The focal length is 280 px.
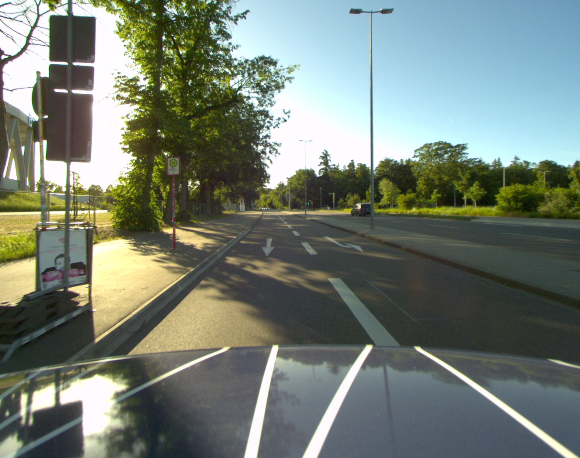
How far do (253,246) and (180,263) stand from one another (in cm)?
462

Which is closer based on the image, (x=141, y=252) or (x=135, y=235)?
(x=141, y=252)

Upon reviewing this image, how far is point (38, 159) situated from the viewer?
3.24m

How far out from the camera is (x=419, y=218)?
91.0 ft

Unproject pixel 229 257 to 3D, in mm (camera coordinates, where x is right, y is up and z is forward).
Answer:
(-2103, -948, 9487)

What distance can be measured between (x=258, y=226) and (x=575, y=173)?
82.4 feet

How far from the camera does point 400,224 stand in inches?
830

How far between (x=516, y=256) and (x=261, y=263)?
7062 mm

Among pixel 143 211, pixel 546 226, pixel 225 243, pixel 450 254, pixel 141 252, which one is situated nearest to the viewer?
pixel 450 254

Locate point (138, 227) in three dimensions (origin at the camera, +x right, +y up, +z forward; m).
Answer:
(-8.39, 0.10, 14.81)

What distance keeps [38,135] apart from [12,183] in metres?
78.6

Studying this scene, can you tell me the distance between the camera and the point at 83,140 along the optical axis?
327 centimetres

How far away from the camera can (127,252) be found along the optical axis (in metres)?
9.16

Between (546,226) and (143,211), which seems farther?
(546,226)

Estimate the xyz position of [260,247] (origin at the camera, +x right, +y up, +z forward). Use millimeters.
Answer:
(-1280, -743, 11610)

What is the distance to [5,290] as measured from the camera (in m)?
4.97

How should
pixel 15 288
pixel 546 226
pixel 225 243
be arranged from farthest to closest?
pixel 546 226, pixel 225 243, pixel 15 288

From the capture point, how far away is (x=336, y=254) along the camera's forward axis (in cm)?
964

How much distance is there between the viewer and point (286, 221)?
28594 mm

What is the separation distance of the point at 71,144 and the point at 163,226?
16592 mm

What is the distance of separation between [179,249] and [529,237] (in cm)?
1440

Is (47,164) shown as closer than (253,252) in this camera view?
Yes

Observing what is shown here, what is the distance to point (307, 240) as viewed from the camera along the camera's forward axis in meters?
13.2
